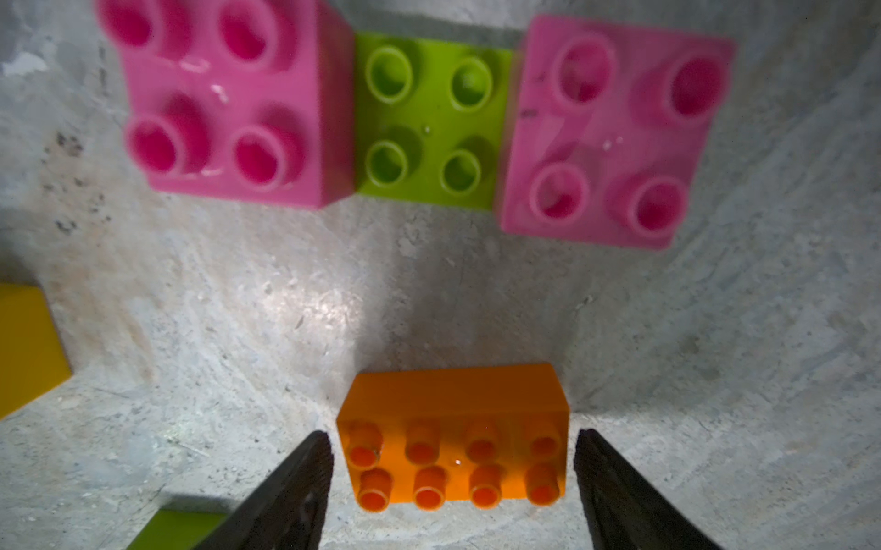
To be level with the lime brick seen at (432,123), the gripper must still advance 10 millimeters.
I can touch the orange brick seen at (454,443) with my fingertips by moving 1 millimeter to the right, 8 millimeters up and 5 millimeters back.
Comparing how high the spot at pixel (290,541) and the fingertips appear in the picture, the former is lower.
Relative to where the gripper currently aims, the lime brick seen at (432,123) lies 4 millimeters to the left and 84 millimeters up.
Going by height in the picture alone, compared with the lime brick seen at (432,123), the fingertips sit lower.
